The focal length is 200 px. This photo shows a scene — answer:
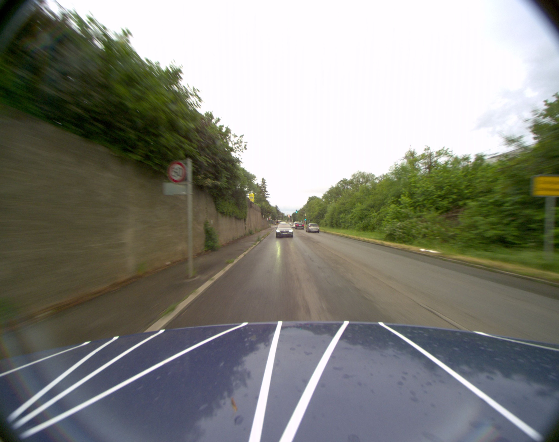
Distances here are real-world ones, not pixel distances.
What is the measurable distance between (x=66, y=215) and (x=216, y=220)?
8667mm

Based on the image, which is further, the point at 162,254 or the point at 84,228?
the point at 162,254

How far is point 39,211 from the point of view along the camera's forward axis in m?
3.35

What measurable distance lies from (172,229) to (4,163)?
4.49 metres

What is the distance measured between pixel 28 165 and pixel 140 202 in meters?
2.52

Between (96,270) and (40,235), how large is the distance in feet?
4.05

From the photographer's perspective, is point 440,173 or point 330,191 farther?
point 330,191

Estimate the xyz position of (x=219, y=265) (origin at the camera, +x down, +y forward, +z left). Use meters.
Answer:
(1.60, 7.42, 2.32)

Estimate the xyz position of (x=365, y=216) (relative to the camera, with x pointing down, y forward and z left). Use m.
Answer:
(-0.85, 25.95, -11.27)

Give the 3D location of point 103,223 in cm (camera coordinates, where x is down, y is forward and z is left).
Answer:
(0, 453, 408)

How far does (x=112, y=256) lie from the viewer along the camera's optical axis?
4698mm

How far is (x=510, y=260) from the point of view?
7.57 metres

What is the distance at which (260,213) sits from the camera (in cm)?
3781

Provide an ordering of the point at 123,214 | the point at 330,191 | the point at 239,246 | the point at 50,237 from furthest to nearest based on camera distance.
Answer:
the point at 330,191
the point at 239,246
the point at 123,214
the point at 50,237

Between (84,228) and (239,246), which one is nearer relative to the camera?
(84,228)

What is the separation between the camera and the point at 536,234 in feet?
25.3

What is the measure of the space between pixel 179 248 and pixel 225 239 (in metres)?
6.09

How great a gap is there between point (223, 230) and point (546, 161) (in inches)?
610

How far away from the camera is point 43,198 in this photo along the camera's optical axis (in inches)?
135

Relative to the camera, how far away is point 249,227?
23.9m

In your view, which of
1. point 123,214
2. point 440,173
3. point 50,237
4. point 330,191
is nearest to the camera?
point 50,237

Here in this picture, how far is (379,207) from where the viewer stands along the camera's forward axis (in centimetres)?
2482

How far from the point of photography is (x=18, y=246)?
10.00ft
